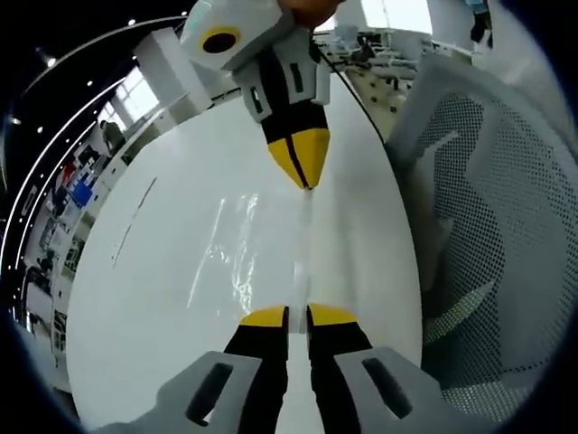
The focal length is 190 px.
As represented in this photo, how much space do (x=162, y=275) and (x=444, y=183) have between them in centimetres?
39.2

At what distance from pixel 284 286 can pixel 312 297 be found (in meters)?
0.03

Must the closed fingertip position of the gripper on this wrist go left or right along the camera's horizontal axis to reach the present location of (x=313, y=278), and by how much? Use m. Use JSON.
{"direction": "right", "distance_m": 0.022}

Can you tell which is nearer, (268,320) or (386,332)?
(268,320)

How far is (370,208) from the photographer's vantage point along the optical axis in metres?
0.21

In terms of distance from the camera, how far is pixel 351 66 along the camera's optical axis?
287.6 centimetres

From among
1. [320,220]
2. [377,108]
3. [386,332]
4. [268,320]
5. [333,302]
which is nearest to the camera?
[268,320]

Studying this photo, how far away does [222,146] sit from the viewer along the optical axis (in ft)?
1.34

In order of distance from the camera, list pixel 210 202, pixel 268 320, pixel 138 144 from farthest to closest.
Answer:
pixel 138 144
pixel 210 202
pixel 268 320

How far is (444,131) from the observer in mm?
140

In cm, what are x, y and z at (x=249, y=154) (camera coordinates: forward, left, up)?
(34.4, 8.5, 12.1)

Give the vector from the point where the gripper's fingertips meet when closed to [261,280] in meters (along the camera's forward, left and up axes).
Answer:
(0.070, 0.032, -0.016)

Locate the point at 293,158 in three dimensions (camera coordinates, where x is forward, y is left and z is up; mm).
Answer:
(153, 1, 49)

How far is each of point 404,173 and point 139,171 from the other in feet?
2.95

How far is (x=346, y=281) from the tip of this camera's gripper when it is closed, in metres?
0.07

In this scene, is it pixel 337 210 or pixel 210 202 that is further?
pixel 210 202

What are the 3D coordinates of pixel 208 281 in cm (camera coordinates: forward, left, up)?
(21.0, 10.6, -7.9)

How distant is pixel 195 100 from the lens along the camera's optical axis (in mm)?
3153

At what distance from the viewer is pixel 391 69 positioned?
4.757ft

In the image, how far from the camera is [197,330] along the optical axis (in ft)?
0.57

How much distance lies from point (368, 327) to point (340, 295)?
0.04m

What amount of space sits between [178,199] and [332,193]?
302mm

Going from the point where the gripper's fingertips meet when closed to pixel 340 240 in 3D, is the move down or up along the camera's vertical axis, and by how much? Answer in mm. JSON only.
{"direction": "up", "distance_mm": 27}

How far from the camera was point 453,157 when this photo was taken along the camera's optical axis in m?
0.13

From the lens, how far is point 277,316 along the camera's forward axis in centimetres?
9.1

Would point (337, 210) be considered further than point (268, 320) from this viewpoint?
Yes

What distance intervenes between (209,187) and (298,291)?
0.25 meters
